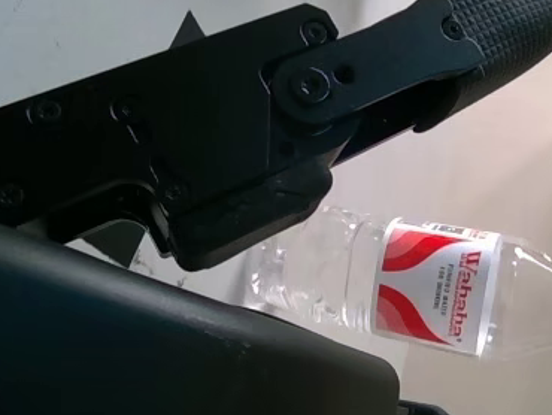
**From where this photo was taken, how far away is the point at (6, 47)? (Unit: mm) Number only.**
144

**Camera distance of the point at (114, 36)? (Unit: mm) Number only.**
175

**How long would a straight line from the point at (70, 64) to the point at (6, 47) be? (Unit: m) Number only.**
0.021

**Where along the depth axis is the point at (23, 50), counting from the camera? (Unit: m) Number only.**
0.148

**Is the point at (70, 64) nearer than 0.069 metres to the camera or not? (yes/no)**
No

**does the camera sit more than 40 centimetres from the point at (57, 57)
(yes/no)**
No

